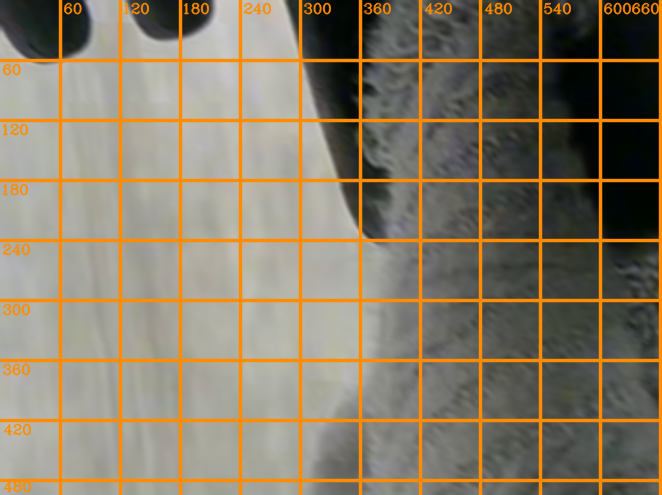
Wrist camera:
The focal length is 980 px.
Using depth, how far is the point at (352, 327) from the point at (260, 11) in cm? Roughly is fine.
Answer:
26
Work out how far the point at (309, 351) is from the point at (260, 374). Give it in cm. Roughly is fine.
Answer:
4
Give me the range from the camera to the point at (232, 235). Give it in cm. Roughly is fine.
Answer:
76
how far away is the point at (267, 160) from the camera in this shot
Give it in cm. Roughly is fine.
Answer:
78
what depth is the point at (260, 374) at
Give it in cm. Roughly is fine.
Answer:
75
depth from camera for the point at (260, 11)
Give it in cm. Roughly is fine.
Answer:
80
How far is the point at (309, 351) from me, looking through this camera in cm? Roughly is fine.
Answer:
77
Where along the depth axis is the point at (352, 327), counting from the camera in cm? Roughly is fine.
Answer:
78
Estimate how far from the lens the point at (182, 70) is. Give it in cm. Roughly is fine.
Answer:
77
